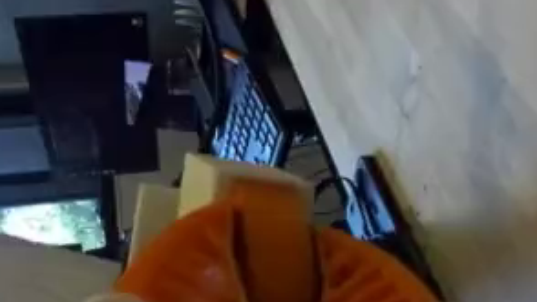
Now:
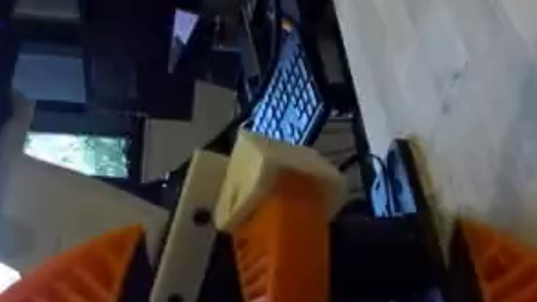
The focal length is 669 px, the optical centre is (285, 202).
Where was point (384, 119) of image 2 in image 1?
[346, 138]
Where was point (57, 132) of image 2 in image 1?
[31, 202]
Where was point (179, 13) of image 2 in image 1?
[129, 65]
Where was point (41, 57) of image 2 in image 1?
out of view
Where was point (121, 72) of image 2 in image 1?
[81, 132]
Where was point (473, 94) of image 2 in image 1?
[433, 95]
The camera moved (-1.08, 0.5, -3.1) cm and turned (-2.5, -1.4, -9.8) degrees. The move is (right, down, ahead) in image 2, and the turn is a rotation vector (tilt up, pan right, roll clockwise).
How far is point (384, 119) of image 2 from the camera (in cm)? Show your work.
In image 1: (346, 138)
Lens distortion: small
Corrected for the turn = (346, 138) rotated by (2.5, 1.4, 9.8) degrees = (375, 121)
Shift in x = 375 - 384 = -9 px, too small to triangulate
Estimated depth ≈ 58.8 cm
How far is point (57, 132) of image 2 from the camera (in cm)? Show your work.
In image 1: (31, 202)
Lens distortion: small
Corrected for the turn = (31, 202) rotated by (2.5, 1.4, 9.8) degrees = (55, 131)
Shift in x = 55 - 57 = -2 px, too small to triangulate
Estimated depth ≈ 333.8 cm
